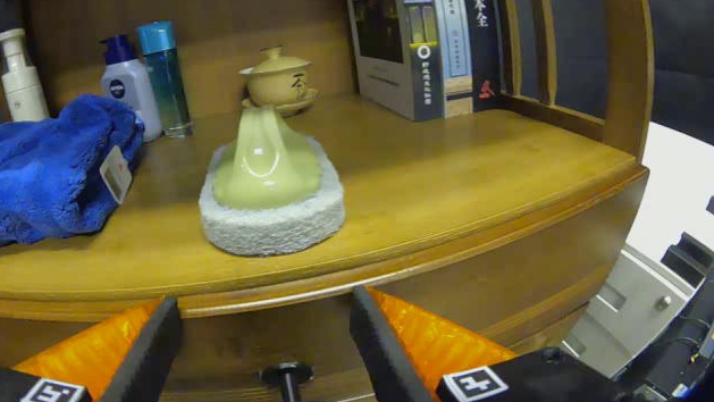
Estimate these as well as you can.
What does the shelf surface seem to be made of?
It seems to be made of wood.

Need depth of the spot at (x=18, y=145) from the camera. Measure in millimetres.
The camera is 194 millimeters from the spot at (x=18, y=145).

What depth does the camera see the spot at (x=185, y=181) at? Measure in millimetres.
That's 264 millimeters.

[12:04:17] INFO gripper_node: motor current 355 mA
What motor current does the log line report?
355 mA

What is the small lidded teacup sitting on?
It is sitting on a small matching saucer.

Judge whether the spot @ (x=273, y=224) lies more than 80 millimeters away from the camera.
yes

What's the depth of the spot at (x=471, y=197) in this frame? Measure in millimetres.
215 millimeters.

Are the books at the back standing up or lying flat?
The books are standing upright.

